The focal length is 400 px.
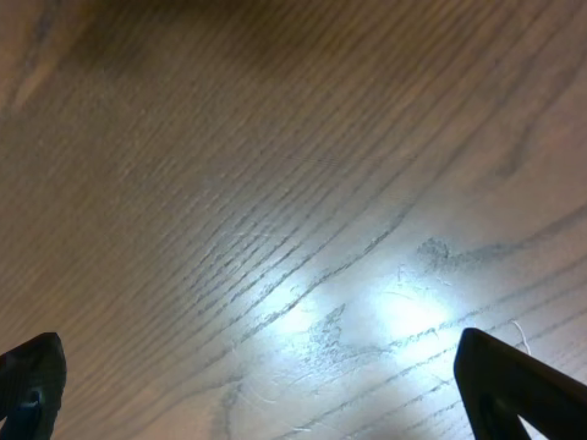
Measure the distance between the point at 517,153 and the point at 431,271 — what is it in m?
0.067

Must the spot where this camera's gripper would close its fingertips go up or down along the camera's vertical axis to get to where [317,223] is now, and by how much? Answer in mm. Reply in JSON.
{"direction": "up", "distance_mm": 33}

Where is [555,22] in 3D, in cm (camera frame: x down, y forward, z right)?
(-8.1, 17.2, 10.7)

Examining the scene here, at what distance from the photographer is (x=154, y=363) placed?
21.9 centimetres

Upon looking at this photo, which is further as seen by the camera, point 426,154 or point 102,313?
point 102,313

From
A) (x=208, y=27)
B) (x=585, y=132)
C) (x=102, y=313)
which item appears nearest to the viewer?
(x=208, y=27)

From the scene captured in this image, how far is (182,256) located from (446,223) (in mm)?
131

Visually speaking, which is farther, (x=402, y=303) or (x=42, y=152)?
(x=402, y=303)

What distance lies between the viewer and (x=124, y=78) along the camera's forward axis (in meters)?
0.172

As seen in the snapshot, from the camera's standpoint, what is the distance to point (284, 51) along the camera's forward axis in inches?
6.74

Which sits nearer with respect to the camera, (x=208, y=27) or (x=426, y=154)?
(x=208, y=27)

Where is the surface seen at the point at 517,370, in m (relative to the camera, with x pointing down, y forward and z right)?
(0.028, 0.078, 0.042)

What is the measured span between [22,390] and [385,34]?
0.575ft

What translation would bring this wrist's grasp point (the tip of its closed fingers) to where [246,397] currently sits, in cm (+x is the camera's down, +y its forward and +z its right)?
(6.9, 13.4, -1.8)

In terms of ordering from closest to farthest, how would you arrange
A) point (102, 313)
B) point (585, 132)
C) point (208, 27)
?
1. point (208, 27)
2. point (585, 132)
3. point (102, 313)

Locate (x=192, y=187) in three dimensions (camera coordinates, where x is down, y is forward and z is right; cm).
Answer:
(-1.6, 18.8, -4.9)

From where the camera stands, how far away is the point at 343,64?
0.174 metres

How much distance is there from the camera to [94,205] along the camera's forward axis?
18.9cm

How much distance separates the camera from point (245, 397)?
0.228 m

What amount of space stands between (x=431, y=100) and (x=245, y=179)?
3.54 inches

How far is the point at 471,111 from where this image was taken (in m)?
0.182

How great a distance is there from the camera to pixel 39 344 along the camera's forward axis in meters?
0.082

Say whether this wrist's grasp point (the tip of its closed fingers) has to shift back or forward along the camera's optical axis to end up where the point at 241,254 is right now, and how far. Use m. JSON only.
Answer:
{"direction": "forward", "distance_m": 0.105}

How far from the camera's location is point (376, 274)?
0.206 m

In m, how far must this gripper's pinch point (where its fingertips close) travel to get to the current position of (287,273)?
0.110

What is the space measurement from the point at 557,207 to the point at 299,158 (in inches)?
4.89

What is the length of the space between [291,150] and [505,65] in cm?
9.8
